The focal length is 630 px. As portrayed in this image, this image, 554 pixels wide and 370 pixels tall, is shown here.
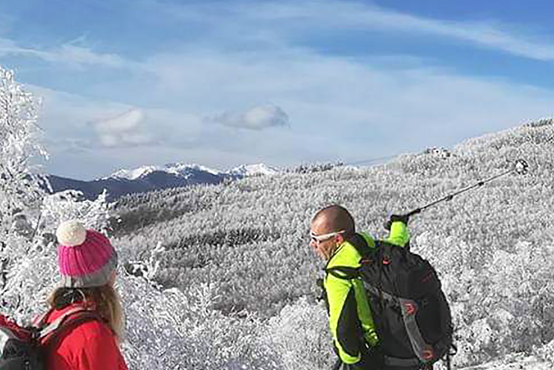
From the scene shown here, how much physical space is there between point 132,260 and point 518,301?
2548 centimetres

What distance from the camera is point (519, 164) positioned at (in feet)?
24.1

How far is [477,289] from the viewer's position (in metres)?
35.4

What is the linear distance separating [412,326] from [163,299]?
46.7 ft

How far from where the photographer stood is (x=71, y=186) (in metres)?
15.2

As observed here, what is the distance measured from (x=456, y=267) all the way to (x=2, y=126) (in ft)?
99.8

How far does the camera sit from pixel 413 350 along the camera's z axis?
413 centimetres

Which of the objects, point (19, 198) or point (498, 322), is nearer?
point (19, 198)

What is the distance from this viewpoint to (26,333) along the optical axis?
294cm

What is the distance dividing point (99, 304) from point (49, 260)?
10098mm

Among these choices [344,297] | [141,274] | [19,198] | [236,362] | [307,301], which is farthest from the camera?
[307,301]

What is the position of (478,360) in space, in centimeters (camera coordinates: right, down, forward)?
(994, 864, 3061)

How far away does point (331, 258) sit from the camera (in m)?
4.28

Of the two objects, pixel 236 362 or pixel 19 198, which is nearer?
pixel 19 198

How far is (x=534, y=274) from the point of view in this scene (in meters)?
35.3

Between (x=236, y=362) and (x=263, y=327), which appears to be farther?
(x=263, y=327)

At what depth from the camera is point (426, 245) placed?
41.2 m

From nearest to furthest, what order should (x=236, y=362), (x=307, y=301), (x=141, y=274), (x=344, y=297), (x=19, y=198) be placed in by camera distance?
(x=344, y=297)
(x=19, y=198)
(x=141, y=274)
(x=236, y=362)
(x=307, y=301)

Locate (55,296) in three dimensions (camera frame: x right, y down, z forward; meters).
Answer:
(-1.08, 0.54, 3.04)

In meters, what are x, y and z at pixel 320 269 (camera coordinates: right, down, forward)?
(0.36, 0.70, 5.21)

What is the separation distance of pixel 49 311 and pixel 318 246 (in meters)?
1.91

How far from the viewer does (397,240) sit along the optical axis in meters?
4.47

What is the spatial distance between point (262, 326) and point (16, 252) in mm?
24115
